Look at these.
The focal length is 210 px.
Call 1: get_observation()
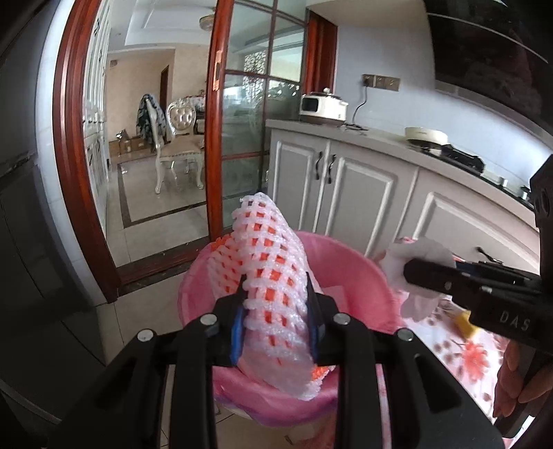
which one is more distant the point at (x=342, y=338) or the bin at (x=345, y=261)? It would be the bin at (x=345, y=261).
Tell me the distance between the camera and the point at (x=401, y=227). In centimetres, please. 68.2 centimeters.
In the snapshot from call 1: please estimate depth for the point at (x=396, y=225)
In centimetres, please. About 69.5 centimeters.
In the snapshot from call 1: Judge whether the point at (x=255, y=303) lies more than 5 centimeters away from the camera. yep
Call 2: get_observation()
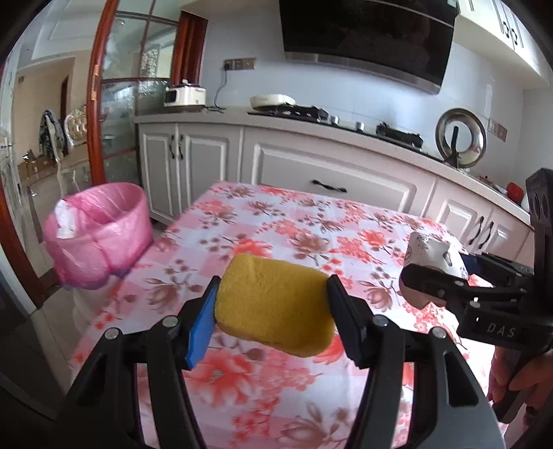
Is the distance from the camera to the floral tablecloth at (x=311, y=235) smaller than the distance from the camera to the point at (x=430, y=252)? nope
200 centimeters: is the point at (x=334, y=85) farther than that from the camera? nope
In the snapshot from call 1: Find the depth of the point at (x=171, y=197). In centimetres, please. Somewhere near 198.8 centimeters.
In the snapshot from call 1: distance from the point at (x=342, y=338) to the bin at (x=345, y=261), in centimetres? 22.8 centimeters or so.
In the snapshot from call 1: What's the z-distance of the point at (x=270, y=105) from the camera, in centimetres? About 117.4 centimeters from the camera.
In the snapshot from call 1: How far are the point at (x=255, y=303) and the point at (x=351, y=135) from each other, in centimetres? That's roughly 77.4 centimeters.
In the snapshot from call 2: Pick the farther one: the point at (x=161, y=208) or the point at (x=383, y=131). The point at (x=161, y=208) is deeper.
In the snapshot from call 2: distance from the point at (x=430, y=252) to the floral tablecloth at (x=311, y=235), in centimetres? It comes to 30.3 centimeters.
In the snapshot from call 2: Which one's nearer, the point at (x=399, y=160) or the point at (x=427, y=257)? Pretty sure it's the point at (x=427, y=257).
